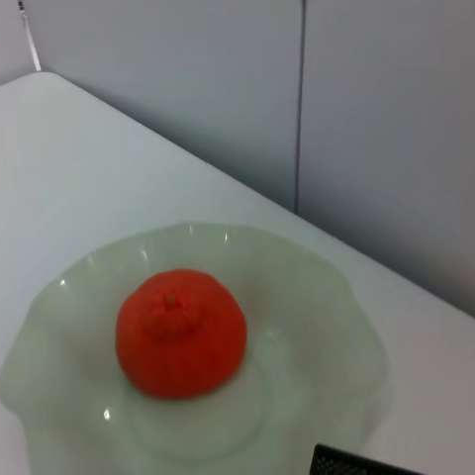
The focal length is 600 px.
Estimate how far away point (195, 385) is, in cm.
35.5
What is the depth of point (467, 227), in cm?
40.0
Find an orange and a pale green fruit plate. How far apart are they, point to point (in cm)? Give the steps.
Orange: pixel (180, 332), depth ≈ 34.2 cm
Pale green fruit plate: pixel (316, 297), depth ≈ 41.3 cm
Offset in the image plane ≈ 9.0 cm
Depth offset = 41.3 - 34.2 = 7.1 cm
Total distance = √(offset in the image plane² + depth offset²) = √(9.0² + 7.1²) = 11.5 cm
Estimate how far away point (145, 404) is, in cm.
37.1
